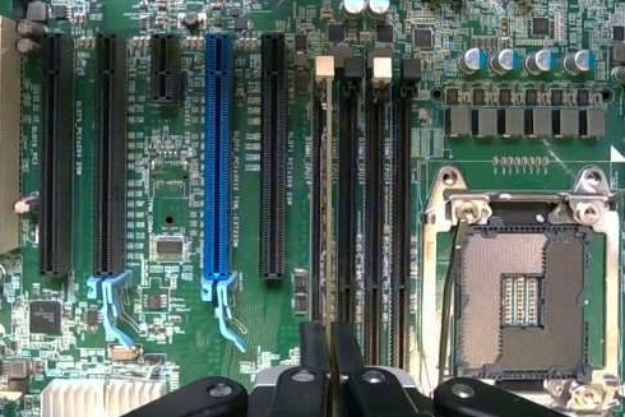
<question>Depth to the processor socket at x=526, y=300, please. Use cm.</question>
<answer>approx. 19 centimetres</answer>
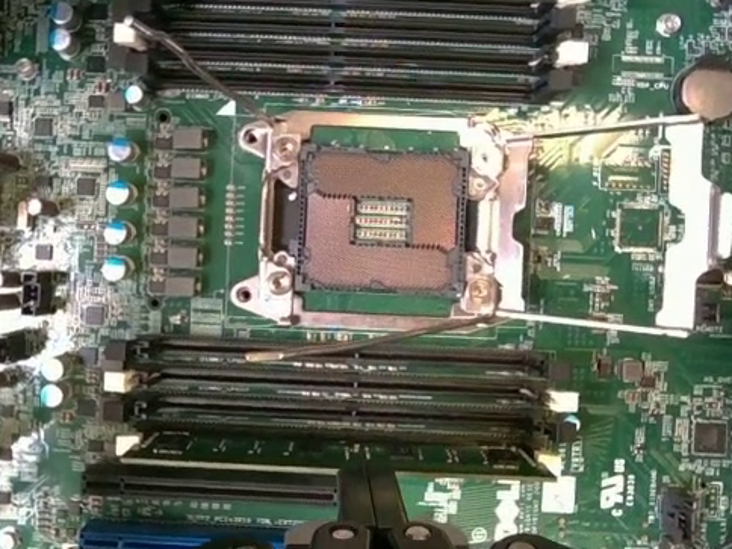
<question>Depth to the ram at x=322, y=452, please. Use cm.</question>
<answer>approx. 19 centimetres</answer>
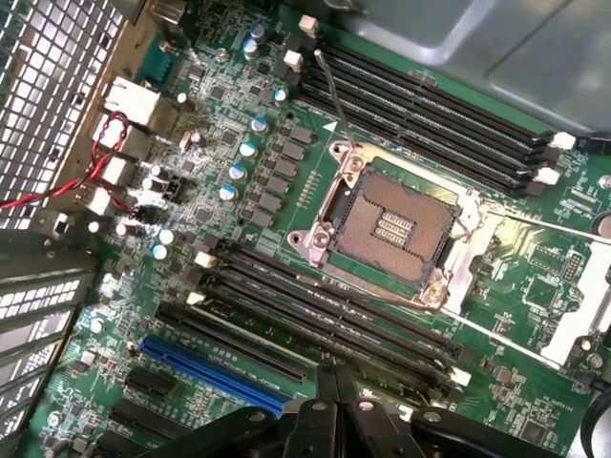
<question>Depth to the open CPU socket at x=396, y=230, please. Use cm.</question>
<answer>approx. 21 centimetres</answer>
